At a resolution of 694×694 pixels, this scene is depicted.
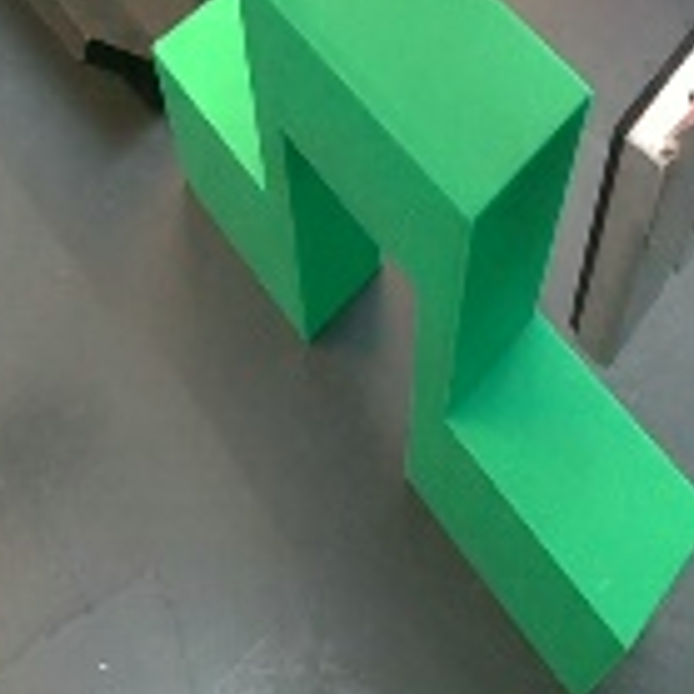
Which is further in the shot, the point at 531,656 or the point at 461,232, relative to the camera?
the point at 531,656

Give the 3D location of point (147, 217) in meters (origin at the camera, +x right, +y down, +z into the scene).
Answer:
(-0.062, -0.030, 0.244)

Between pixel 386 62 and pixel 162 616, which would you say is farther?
pixel 162 616

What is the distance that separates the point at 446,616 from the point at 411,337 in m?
0.06

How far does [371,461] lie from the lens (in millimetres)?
213

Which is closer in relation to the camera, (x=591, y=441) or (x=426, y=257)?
(x=426, y=257)

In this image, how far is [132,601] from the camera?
0.20 m

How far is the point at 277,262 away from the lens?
21.5 cm

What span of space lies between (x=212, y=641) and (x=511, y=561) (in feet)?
0.25

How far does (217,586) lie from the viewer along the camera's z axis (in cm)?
20.2

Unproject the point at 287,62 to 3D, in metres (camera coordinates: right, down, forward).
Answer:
(-0.012, -0.042, 0.152)

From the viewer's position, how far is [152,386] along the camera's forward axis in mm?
223

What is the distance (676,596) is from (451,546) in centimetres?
5.8

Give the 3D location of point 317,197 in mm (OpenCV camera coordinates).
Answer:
(-7, -28, 195)

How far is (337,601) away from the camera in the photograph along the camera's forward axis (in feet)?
0.66

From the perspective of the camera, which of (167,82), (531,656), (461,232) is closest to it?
(461,232)

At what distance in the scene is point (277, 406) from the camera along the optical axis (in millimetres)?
219

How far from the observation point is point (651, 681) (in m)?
0.19

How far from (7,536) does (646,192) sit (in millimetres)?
175

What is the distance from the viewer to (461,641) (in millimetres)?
195

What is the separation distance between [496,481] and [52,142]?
6.74 inches

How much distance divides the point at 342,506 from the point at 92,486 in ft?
0.22

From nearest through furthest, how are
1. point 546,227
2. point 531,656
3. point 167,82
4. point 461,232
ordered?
1. point 461,232
2. point 546,227
3. point 531,656
4. point 167,82
